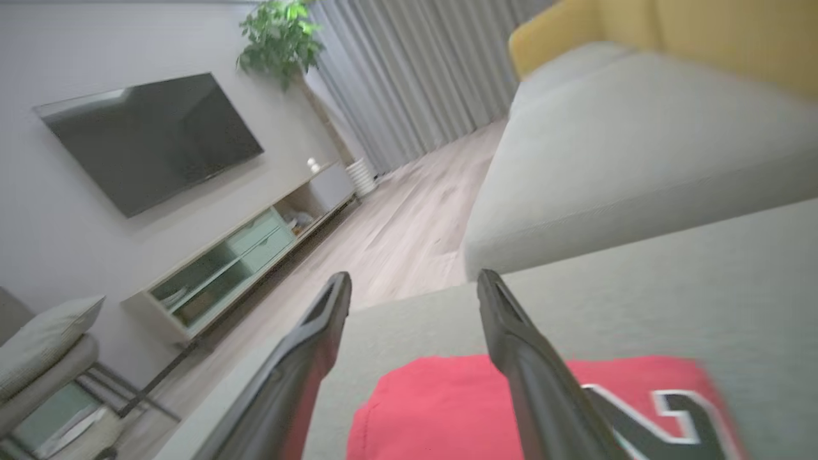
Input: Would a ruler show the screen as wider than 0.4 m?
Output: Yep.
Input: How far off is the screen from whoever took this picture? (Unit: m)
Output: 2.02 m.
